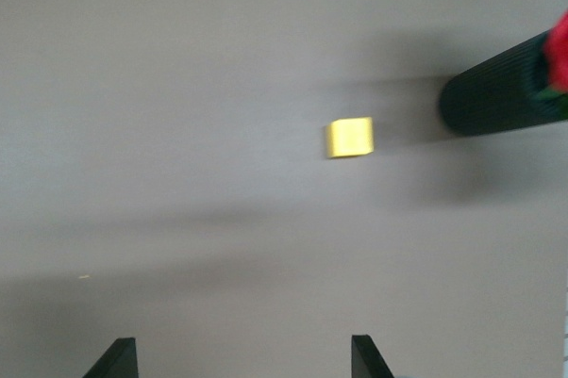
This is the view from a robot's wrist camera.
1. Would moving the ribbed black cylinder located at (489, 99) rightward in the camera view bring it horizontally closer to the yellow block located at (348, 135)?
no
2. If some code reports x(the ribbed black cylinder located at (489, 99)) < x(the yellow block located at (348, 135)) for this photo, which way across the image, right or left, does its x-axis run?
left
